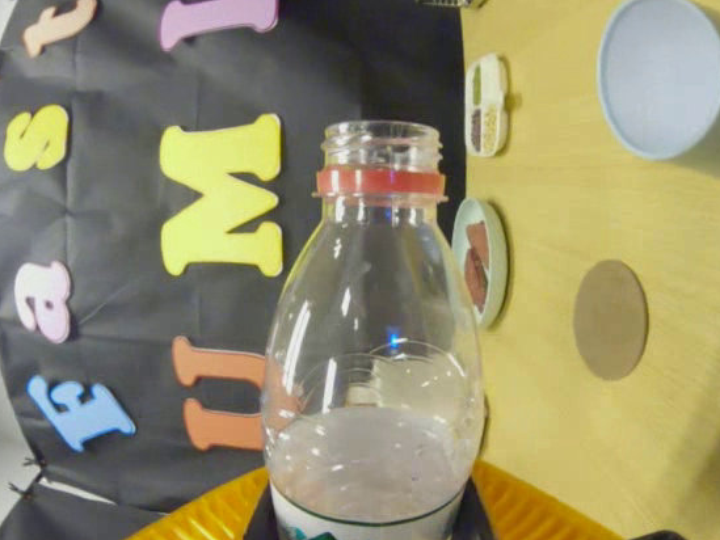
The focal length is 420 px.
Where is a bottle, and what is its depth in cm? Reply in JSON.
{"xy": [375, 375], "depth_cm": 9.1}
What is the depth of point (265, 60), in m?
0.722
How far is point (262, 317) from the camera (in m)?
0.872
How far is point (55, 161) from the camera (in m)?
0.771
